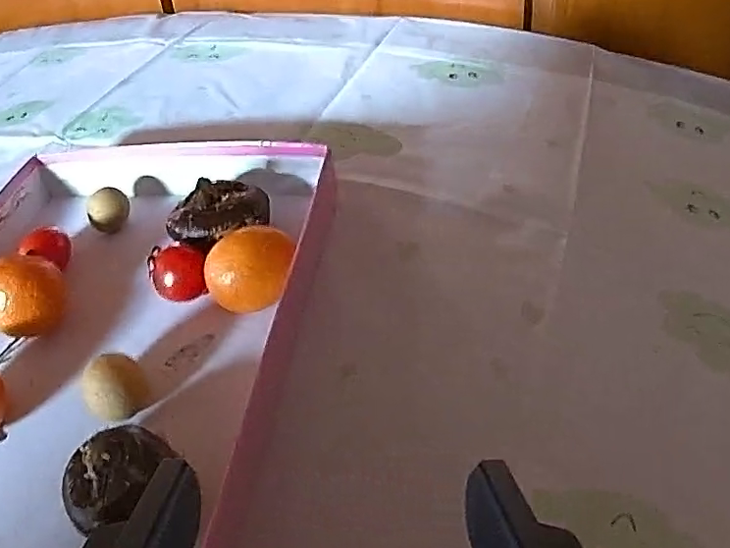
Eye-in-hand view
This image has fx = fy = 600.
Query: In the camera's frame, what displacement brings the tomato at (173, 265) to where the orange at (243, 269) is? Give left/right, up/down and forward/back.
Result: 3.3cm right, 0.3cm down and 1.4cm back.
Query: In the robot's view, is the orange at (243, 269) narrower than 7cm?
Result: Yes.
